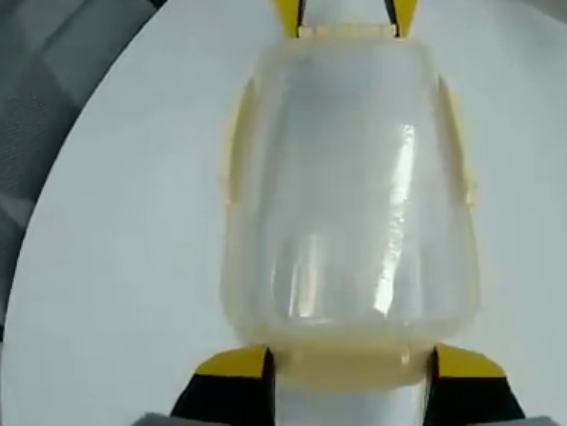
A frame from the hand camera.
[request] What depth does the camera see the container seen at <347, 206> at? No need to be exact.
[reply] About 0.19 meters.
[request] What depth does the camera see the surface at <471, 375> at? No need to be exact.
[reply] About 0.08 meters.
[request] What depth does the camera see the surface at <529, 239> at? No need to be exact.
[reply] About 0.23 meters.
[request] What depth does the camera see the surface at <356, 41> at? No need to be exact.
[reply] About 0.17 meters.
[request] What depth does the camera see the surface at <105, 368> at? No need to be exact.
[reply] About 0.20 meters.
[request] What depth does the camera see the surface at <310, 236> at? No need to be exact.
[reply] About 0.19 meters.
